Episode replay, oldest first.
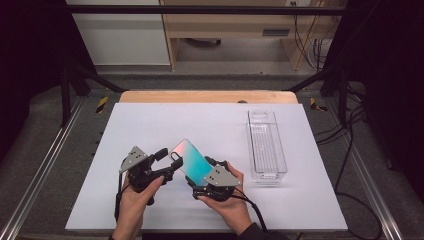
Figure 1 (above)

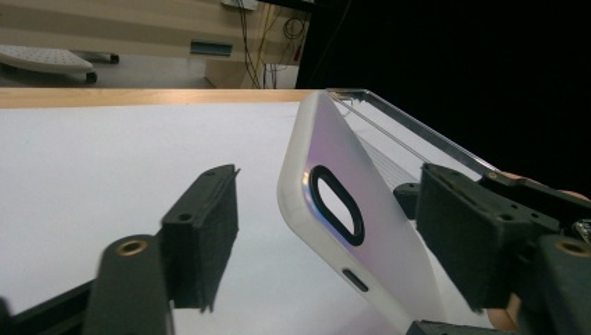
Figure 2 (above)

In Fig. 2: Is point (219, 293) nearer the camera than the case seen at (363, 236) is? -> no
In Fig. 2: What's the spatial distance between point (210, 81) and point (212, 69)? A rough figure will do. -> 92 mm
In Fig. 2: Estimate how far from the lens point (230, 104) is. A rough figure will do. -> 470 mm
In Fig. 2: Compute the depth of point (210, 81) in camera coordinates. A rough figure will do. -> 2102 mm
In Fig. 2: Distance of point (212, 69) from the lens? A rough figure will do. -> 2048 mm
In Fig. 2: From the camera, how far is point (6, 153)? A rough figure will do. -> 265 mm
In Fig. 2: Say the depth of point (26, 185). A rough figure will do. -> 244 mm
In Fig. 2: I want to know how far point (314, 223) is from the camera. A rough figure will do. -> 85 mm
